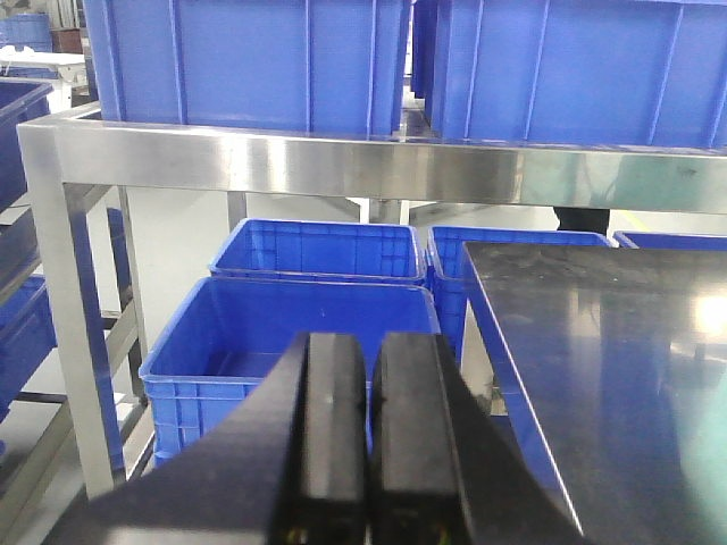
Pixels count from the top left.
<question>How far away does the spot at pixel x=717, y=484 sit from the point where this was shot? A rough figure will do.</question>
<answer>Maybe 30cm.</answer>
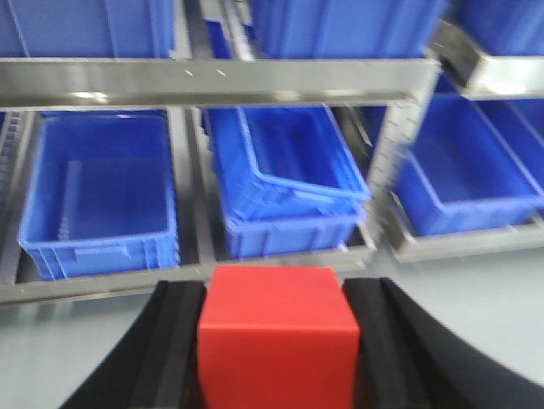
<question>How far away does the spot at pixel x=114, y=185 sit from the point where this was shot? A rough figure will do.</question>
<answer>Maybe 123cm.</answer>
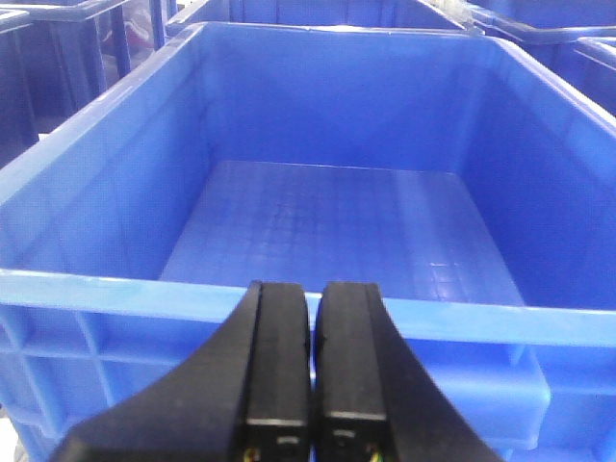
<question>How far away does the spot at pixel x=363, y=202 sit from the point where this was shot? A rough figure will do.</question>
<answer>Maybe 50cm.</answer>
